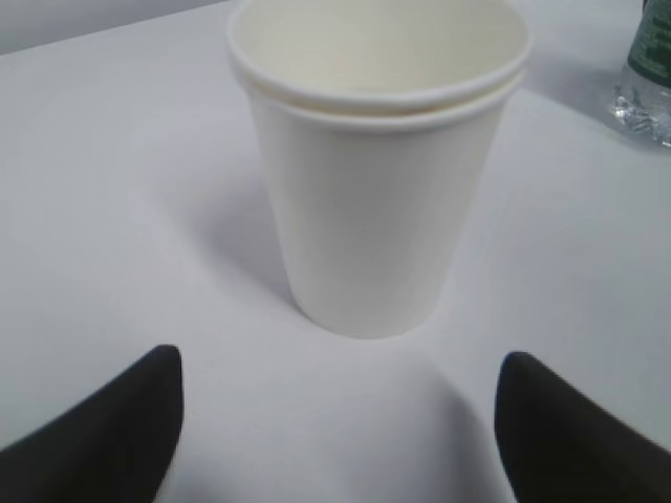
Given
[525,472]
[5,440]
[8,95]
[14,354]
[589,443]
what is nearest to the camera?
[589,443]

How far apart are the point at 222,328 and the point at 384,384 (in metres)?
0.05

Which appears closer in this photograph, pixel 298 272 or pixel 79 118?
pixel 298 272

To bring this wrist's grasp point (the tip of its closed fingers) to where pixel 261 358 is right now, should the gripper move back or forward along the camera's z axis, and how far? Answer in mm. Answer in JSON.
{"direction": "forward", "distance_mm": 33}

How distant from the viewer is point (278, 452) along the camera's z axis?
13.2cm

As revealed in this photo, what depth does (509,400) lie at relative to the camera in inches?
4.40

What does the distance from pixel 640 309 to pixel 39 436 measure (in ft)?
0.55

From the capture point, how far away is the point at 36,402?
0.471 feet

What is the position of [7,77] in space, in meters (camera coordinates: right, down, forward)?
(-0.188, -0.090, 0.298)

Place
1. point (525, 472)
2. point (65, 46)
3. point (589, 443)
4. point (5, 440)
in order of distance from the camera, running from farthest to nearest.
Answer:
point (65, 46) → point (5, 440) → point (525, 472) → point (589, 443)

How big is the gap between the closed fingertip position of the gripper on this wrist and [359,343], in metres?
0.04

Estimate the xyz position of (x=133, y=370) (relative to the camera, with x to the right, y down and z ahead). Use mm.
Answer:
(-40, 27, 102)

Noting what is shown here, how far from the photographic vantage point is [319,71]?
14.1 centimetres

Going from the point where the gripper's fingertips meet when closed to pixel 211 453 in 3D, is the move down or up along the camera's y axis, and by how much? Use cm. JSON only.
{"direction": "down", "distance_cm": 2.4}

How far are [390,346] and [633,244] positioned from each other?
0.10 meters

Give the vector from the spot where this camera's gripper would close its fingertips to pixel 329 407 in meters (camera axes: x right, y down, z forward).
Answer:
(-0.004, 0.016, 0.021)

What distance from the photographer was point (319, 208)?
11.9cm

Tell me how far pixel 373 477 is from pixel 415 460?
0.038 ft

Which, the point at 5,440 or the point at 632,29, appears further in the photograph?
the point at 632,29

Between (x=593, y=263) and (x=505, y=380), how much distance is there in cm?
8.7

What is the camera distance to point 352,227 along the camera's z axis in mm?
119

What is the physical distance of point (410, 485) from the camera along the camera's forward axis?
4.95 inches

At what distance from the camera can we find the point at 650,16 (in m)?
0.22

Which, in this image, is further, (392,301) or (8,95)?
(8,95)

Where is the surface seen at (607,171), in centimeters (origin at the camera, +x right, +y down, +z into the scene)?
(11.5, -2.7, 22.0)

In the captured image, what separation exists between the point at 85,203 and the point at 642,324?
8.08 inches

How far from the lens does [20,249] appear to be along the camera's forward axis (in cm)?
18.9
